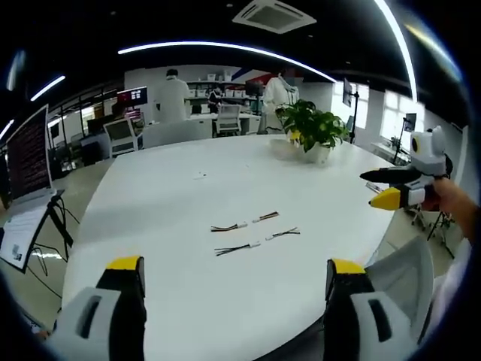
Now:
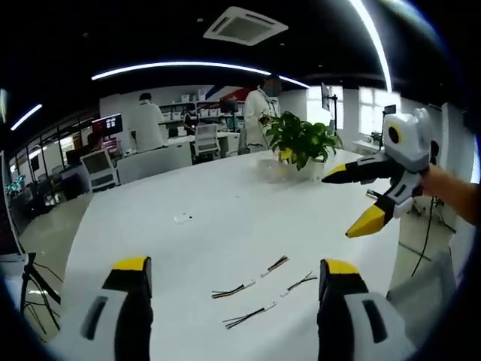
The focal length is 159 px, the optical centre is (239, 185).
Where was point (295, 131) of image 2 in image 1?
[306, 117]
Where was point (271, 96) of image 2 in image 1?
[291, 85]
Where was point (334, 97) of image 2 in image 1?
[356, 94]
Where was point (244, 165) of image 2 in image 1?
[259, 142]
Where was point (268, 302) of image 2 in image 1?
[253, 241]
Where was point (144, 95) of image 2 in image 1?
[171, 71]
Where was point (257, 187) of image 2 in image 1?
[266, 161]
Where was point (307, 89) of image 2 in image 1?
[333, 83]
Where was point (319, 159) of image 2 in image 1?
[325, 144]
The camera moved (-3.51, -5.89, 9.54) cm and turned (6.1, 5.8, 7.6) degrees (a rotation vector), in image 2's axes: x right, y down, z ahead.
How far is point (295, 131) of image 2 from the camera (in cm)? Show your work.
Same point in image 1: (306, 117)
Lens distortion: too large to triangulate
Estimated depth ≈ 65.3 cm
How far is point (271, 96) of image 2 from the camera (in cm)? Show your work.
Same point in image 1: (291, 85)
Lens distortion: too large to triangulate
Estimated depth ≈ 142.6 cm
